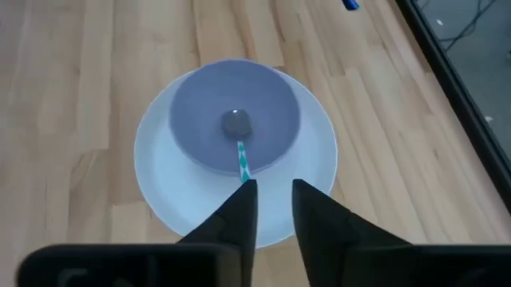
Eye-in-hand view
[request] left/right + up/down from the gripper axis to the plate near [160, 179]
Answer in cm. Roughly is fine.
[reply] left by 13 / down by 10
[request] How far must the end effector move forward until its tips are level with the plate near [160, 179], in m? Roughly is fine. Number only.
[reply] 0.20
